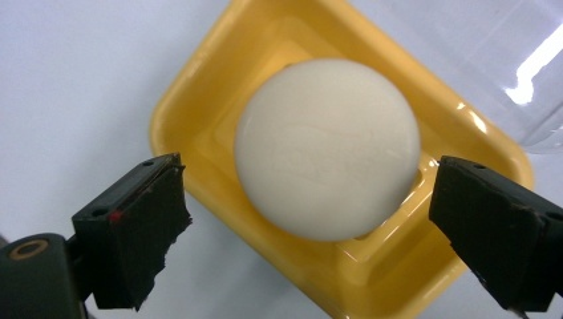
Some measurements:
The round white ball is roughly 6 centimetres across.
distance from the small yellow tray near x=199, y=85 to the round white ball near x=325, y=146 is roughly 6 centimetres
